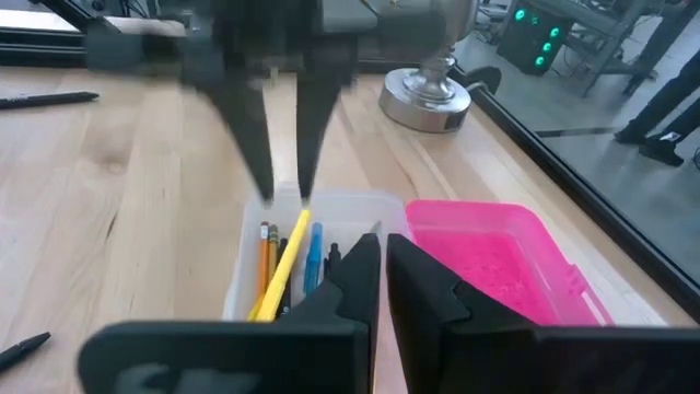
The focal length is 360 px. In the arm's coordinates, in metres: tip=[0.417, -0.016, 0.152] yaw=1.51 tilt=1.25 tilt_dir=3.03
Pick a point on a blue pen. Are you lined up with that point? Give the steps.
Blue pen: at (317, 229)
Going straight down, the gripper lands: below the image
Offset right in the image ≈ -0.020 m
Offset up in the image ≈ 0.153 m
Image right, in the arm's axes = (cos(yaw), sin(yaw)) = (cos(1.51), sin(1.51)) = (0.061, 0.998)
Image up, in the arm's axes = (-sin(yaw), cos(yaw)) = (-0.998, 0.061)
Move = offset right × image right + offset up × image up = -0.020 × (0.061, 0.998) + 0.153 × (-0.998, 0.061) = (-0.154, -0.011) m
New position = tip + move = (0.417, -0.016) + (-0.154, -0.011) = (0.263, -0.027) m
Distance to move = √((-0.154)² + (-0.011)²) = 0.154 m
Lined up (within 0.02 m)? 0.154 ≥ 0.02, so no
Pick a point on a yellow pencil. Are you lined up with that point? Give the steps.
Yellow pencil: at (276, 289)
Going straight down, the gripper lands: below the image
Offset right in the image ≈ -0.046 m
Offset up in the image ≈ 0.081 m
Image right, in the arm's axes = (cos(yaw), sin(yaw)) = (cos(1.51), sin(1.51)) = (0.061, 0.998)
Image up, in the arm's axes = (-sin(yaw), cos(yaw)) = (-0.998, 0.061)
Move = offset right × image right + offset up × image up = -0.046 × (0.061, 0.998) + 0.081 × (-0.998, 0.061) = (-0.084, -0.041) m
New position = tip + move = (0.417, -0.016) + (-0.084, -0.041) = (0.333, -0.057) m
Distance to move = √((-0.084)² + (-0.041)²) = 0.093 m
Lined up (within 0.02 m)? 0.093 ≥ 0.02, so no
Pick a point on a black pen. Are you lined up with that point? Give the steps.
Black pen: at (20, 350)
Going straight down, the gripper lands: below the image
Offset right in the image ≈ -0.192 m
Offset up in the image ≈ 0.032 m
Image right, in the arm's axes = (cos(yaw), sin(yaw)) = (cos(1.51), sin(1.51)) = (0.061, 0.998)
Image up, in the arm's axes = (-sin(yaw), cos(yaw)) = (-0.998, 0.061)
Move = offset right × image right + offset up × image up = -0.192 × (0.061, 0.998) + 0.032 × (-0.998, 0.061) = (-0.044, -0.190) m
New position = tip + move = (0.417, -0.016) + (-0.044, -0.190) = (0.373, -0.206) m
Distance to move = √((-0.044)² + (-0.190)²) = 0.195 m
Lined up (within 0.02 m)? 0.195 ≥ 0.02, so no
